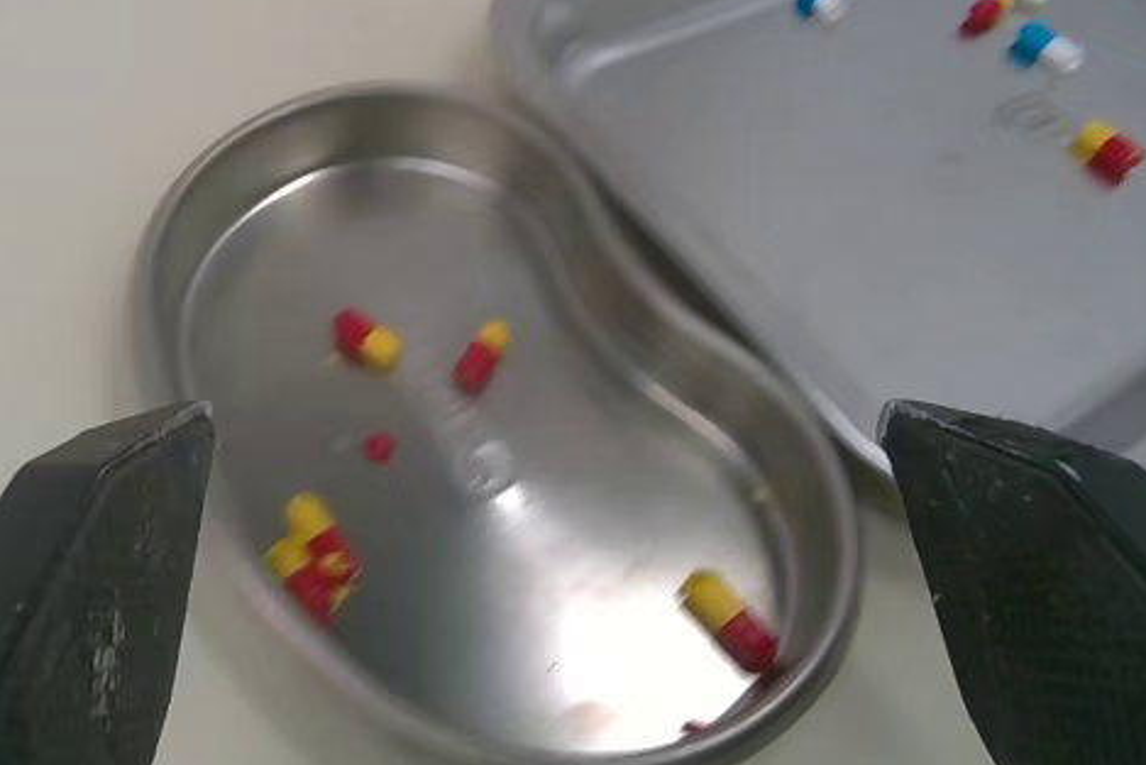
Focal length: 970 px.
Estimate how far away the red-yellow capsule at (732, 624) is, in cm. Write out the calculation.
Physical size ≈ 2.2 cm
Opposite edges: (690, 578), (771, 666)
Size in pixels = √((771 - 690)² + (666 - 578)²) = 120 px
Depth = focal length × physical size / size in pixels = 970 × 2.2 / 120 = 17.8 cm
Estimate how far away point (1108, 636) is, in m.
0.068
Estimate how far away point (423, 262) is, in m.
0.237
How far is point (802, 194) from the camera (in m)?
0.271
